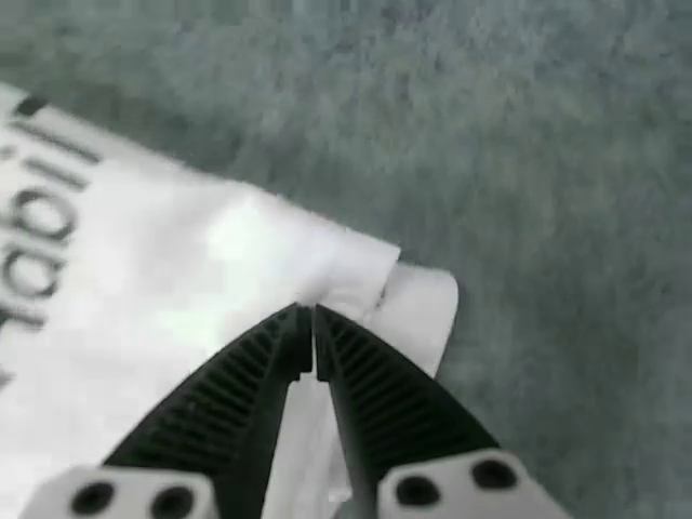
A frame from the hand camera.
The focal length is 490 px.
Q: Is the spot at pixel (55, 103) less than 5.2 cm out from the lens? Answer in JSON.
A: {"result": false}
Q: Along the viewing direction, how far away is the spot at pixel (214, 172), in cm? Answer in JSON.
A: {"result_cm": 12.6}
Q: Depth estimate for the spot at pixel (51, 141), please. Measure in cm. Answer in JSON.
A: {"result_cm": 12.0}
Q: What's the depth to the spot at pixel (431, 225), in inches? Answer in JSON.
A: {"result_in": 5.2}
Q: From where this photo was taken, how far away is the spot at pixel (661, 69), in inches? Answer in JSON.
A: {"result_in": 4.9}
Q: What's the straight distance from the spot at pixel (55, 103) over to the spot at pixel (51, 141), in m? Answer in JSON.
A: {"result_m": 0.009}
